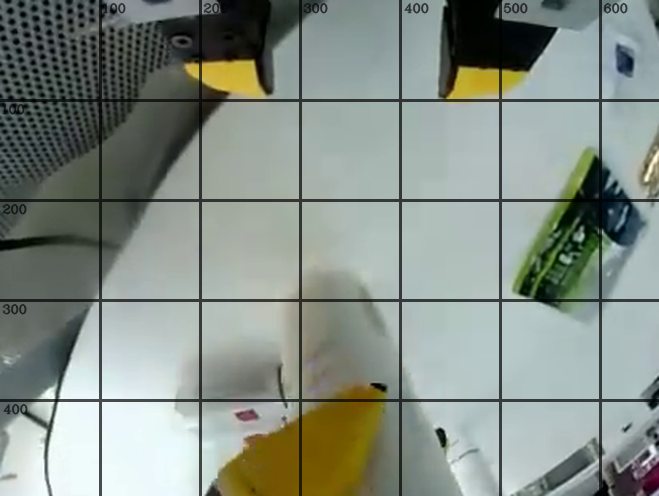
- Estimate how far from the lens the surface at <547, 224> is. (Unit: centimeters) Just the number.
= 19.6
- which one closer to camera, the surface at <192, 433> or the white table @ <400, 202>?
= white table @ <400, 202>
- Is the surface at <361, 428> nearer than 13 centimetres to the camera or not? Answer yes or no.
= yes
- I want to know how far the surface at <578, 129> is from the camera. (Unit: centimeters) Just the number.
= 16.4
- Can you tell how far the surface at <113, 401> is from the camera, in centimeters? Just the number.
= 22.2
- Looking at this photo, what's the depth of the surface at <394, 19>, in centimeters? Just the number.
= 12.6
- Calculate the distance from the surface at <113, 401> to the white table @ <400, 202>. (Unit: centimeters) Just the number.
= 27.6
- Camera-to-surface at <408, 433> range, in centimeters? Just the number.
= 8.0
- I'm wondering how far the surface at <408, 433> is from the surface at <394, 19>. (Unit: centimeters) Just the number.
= 16.2
